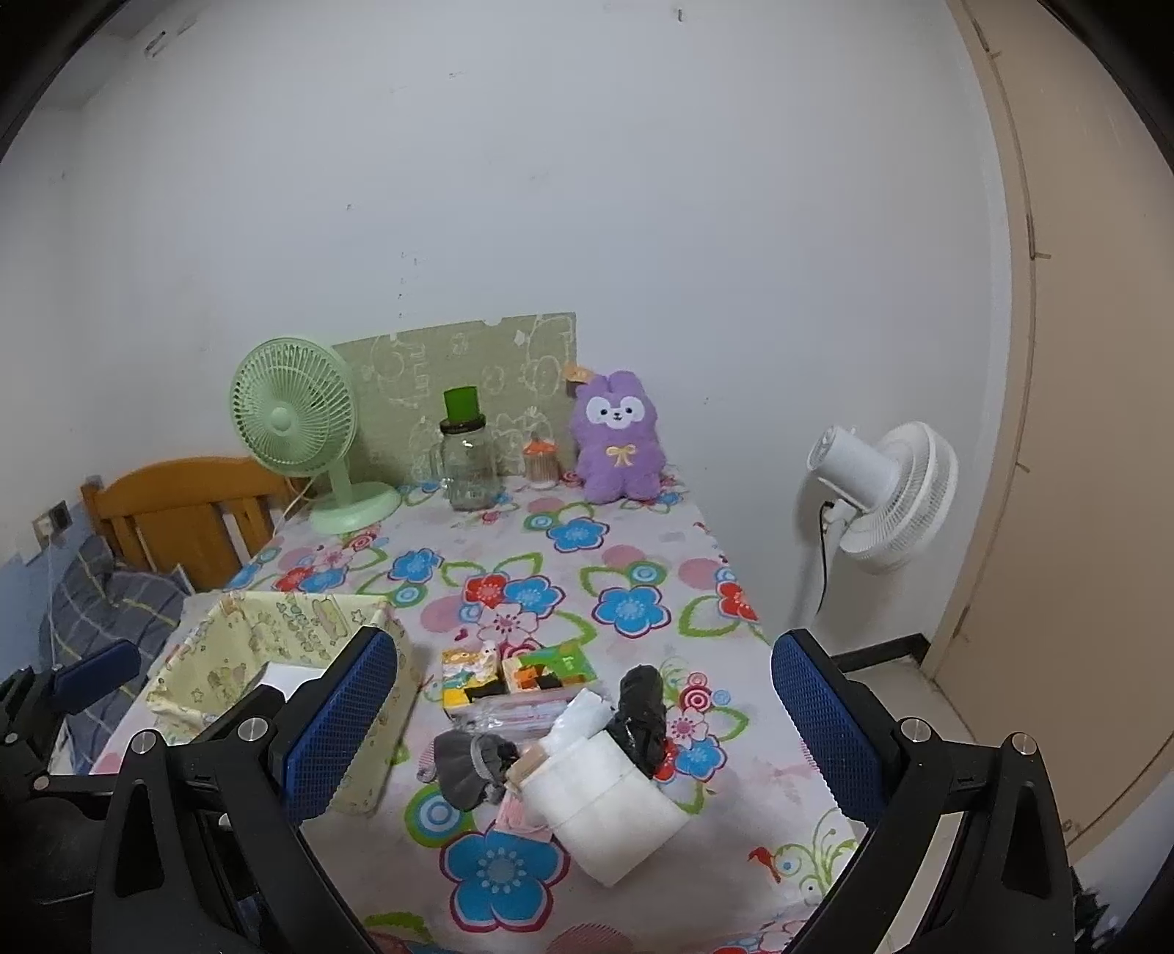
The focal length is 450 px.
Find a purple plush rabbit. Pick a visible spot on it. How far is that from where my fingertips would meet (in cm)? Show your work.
Where the fingertips would meet: pixel (587, 627), depth: about 12.9 cm
Purple plush rabbit: pixel (613, 422), depth: about 69.0 cm
Forward = object depth - fingertip depth = 69.0 - 12.9 = 56.1 cm
Right of the fingertips: about 4.6 cm
Down from the fingertips: about -16.1 cm
Distance = sqrt(forward^2 + right^2 + down^2) = sqrt(56.1^2 + 4.6^2 + (-16.1)^2) = 58.5 cm
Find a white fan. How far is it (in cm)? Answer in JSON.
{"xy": [894, 488], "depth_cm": 63.8}
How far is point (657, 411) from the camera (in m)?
0.795
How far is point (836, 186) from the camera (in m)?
0.603
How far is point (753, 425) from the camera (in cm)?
81.1
